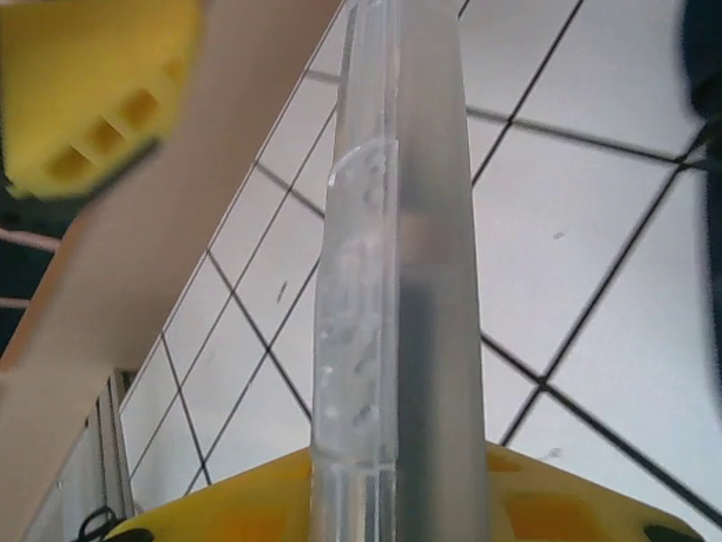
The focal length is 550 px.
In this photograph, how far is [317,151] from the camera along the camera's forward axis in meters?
0.446

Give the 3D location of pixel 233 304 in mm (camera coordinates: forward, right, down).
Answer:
(462, -107, 28)

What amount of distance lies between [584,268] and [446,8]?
6.33 inches

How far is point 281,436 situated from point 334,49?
34.0cm

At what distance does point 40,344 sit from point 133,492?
0.217 m

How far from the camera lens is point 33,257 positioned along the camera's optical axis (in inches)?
22.07

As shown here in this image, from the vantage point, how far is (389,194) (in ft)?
0.213

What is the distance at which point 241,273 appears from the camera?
472 mm

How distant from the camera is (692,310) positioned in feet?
0.591

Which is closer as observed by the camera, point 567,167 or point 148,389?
point 567,167

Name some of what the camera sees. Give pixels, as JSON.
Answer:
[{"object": "clear plastic case", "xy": [389, 279]}]

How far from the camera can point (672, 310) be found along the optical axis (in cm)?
18.5

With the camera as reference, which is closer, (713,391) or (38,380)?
(713,391)

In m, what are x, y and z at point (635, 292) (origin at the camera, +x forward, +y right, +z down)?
(0.198, 0.102, 0.008)

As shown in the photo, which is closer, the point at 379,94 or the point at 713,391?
the point at 379,94

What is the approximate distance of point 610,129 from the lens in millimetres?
232

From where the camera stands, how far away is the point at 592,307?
209 mm

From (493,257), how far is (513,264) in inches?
0.53
